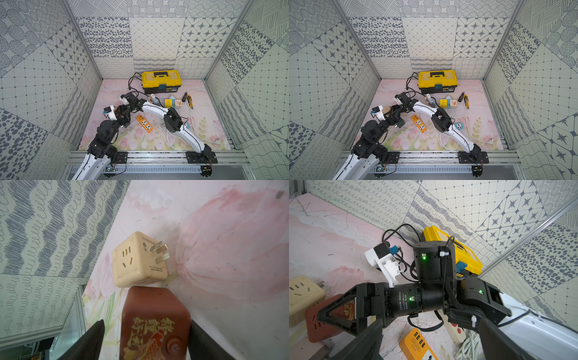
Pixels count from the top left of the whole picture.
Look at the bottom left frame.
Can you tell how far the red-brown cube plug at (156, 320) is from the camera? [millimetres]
Depth: 74 millimetres.
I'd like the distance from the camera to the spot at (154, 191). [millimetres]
The spot at (154, 191) sits about 185 millimetres away.
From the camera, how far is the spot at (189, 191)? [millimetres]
I'd estimate 139 millimetres.
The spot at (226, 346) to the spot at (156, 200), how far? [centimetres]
Roughly 20.7 centimetres in a straight line.
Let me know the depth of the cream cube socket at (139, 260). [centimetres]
Somewhere near 11.2 centimetres.
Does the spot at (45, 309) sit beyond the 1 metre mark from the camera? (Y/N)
N
